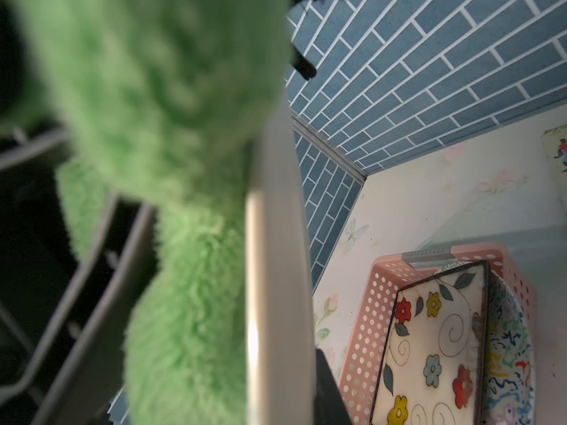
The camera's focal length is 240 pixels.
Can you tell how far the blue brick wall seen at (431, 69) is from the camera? About 47.8 centimetres from the camera.
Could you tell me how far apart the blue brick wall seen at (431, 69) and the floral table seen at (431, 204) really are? That's roughly 25.2 centimetres.
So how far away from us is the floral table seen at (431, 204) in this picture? Roughly 51.7 centimetres from the viewpoint.
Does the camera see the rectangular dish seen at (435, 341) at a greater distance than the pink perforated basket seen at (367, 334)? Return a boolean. false
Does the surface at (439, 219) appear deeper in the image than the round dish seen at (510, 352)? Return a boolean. true
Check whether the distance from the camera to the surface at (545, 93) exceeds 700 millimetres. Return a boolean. false
